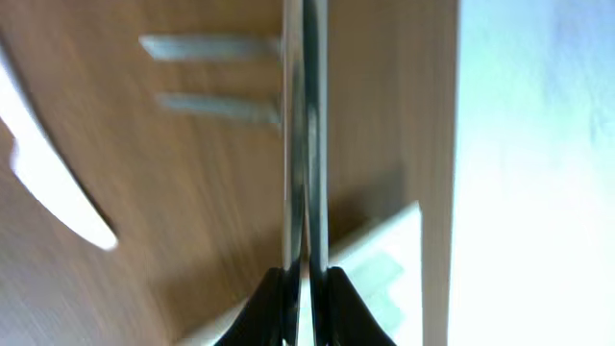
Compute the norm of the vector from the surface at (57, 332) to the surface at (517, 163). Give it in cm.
55.7 cm

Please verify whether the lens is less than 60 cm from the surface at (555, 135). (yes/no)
yes

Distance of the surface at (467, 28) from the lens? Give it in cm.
44.6 cm

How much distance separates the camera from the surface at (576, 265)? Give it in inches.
17.4 in

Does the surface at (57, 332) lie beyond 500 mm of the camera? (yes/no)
no

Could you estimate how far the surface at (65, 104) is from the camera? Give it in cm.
19.5 cm

